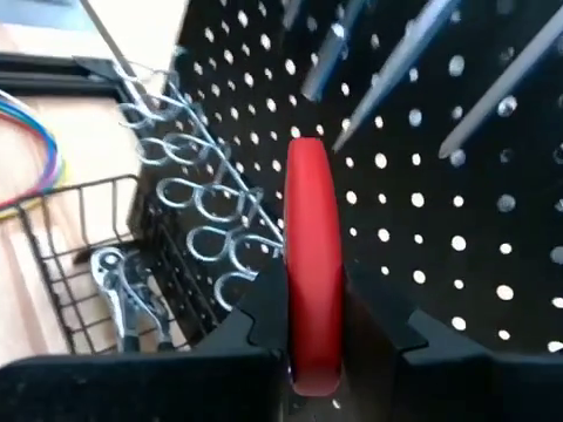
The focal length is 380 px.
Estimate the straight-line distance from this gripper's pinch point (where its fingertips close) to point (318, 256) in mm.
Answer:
15

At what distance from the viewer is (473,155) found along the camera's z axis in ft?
0.482

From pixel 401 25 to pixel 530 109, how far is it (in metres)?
0.063

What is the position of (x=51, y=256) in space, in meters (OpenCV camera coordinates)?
(-0.226, 0.044, 0.369)

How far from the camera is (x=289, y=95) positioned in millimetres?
213

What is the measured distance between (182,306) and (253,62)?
0.226m

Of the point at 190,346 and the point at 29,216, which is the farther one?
the point at 29,216

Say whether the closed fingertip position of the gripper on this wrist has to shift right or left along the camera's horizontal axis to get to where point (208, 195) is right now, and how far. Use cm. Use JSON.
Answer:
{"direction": "left", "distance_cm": 6.5}

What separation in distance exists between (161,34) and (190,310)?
696mm

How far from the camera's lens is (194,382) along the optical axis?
34 millimetres

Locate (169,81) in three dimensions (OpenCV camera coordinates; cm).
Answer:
(-8.6, -10.0, 29.0)

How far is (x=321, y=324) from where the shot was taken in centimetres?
8.9

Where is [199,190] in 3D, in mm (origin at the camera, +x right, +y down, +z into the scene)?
(-59, -15, 273)

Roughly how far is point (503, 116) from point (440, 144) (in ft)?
0.084

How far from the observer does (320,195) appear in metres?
0.108

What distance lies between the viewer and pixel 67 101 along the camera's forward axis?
21.07 inches

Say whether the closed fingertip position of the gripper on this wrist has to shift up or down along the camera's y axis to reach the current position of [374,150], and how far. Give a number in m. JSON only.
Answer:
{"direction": "up", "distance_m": 0.048}

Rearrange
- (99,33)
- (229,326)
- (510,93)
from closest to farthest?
1. (229,326)
2. (510,93)
3. (99,33)

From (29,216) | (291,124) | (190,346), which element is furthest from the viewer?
(29,216)

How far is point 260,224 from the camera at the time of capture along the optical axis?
0.244 metres

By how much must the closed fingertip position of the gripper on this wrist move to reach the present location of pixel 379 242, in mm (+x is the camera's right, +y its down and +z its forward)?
(37, -4, 77)

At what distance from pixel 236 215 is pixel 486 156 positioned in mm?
160

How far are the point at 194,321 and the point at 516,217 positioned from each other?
10.88 inches

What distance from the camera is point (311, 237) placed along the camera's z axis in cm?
9.9

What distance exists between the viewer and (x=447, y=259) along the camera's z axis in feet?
0.532

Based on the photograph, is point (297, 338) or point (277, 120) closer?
point (297, 338)

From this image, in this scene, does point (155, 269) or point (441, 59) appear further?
point (155, 269)
